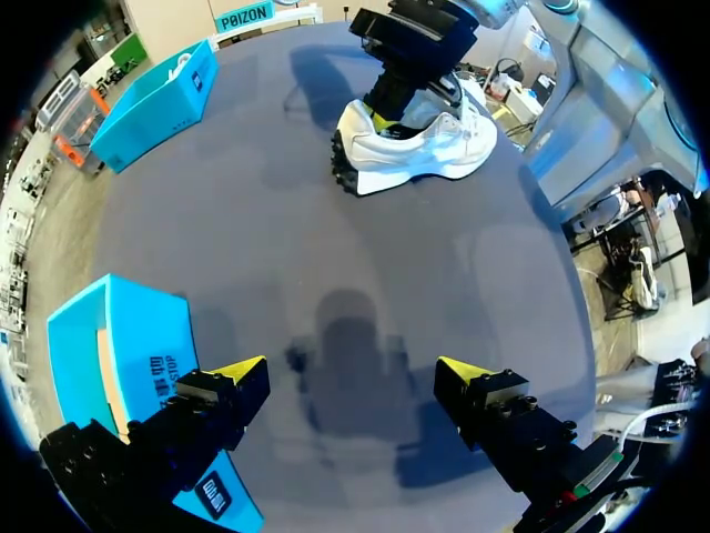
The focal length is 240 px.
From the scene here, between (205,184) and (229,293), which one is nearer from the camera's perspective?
(229,293)

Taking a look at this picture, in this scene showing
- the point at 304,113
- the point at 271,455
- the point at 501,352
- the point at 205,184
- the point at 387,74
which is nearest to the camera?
the point at 387,74

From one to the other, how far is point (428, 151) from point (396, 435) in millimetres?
351

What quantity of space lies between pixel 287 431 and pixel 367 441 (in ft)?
0.319

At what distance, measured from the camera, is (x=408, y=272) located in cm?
28.3

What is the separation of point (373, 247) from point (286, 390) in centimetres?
20.4

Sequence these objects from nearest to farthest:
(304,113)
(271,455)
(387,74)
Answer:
(387,74) → (271,455) → (304,113)

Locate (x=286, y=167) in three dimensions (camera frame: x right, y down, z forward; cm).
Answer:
(-10.1, -16.0, 32.3)

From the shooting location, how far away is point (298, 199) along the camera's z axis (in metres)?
0.307

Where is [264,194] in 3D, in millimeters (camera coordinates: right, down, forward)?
(-128, -111, 309)

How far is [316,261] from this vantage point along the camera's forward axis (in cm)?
28.5

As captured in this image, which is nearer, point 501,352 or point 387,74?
point 387,74

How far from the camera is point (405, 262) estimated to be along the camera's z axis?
0.940ft

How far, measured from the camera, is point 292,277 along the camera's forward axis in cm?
27.9

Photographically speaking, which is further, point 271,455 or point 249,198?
point 249,198

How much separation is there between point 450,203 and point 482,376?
0.294 meters

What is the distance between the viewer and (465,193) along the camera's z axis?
0.317 metres

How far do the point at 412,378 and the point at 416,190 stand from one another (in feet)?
0.824

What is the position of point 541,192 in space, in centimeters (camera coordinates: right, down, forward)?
(37.0, -15.5, 33.0)

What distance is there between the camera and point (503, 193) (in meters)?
0.322

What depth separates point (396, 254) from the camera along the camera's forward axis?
0.948 ft

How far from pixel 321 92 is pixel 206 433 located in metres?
0.536

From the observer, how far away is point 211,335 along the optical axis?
257mm
